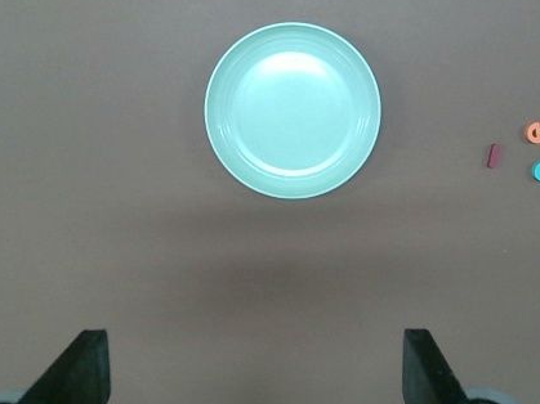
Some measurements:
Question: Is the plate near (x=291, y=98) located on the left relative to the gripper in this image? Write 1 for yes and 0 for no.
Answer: 0

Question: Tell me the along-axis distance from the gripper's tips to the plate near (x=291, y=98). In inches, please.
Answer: 16.5 in

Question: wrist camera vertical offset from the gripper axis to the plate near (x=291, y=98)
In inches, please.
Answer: 3.5 in up

